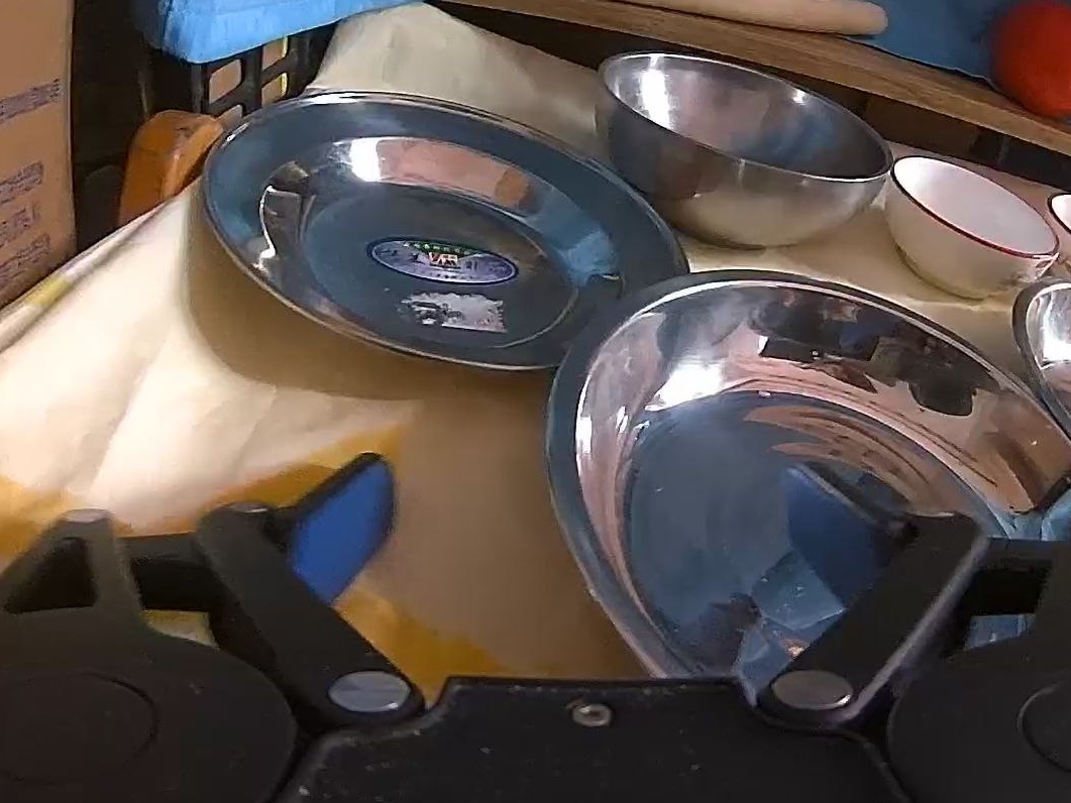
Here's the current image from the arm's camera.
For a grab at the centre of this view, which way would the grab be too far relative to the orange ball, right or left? Left.
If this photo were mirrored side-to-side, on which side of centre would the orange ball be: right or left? Left.
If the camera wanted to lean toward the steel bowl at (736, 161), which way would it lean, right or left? Right.
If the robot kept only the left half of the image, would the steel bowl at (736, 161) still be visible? No.
